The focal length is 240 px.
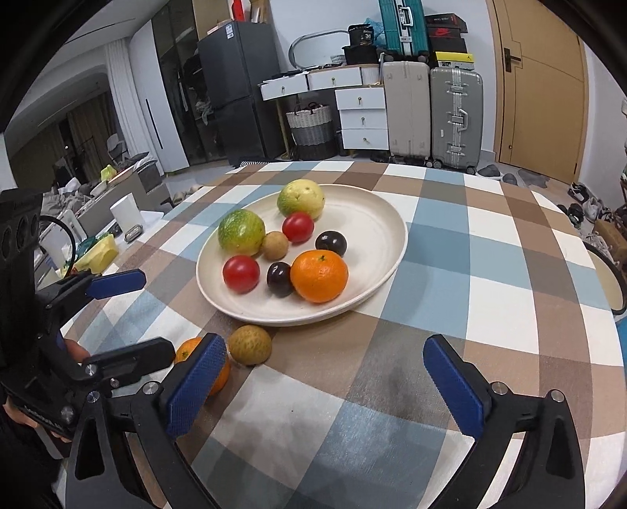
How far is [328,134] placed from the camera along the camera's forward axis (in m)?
2.205

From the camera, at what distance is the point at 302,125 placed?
204.8 cm

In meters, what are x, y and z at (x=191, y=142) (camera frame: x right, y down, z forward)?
(-2.067, -1.974, 2.911)

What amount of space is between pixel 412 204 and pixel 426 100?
201.8 cm

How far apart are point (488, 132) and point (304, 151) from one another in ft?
6.575

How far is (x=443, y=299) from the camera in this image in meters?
0.177

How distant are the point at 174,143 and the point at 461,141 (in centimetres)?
388.6

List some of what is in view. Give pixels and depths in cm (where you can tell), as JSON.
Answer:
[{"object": "cream plate", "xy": [376, 219], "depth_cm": 25.4}, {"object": "door", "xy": [540, 78]}, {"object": "loose longan", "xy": [249, 345], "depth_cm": 14.6}]

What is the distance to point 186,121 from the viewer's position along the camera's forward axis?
2655mm

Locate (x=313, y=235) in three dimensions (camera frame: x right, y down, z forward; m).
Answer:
(-0.012, -0.037, 0.259)

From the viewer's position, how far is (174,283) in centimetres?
24.5

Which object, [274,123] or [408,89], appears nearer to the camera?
[408,89]

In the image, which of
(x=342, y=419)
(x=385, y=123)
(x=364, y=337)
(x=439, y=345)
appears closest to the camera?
(x=439, y=345)

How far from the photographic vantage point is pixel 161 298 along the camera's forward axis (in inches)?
9.03

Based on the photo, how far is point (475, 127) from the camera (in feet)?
4.420

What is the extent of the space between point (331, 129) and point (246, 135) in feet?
3.223

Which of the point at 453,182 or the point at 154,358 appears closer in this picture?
the point at 154,358

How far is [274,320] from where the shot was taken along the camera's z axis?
0.152 metres
